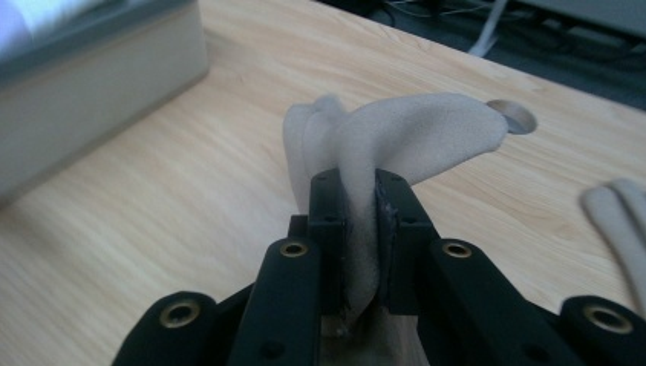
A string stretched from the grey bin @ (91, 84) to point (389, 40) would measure 30 centimetres.
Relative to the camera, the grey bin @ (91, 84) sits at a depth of 23 centimetres.
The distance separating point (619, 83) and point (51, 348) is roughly 193 centimetres.
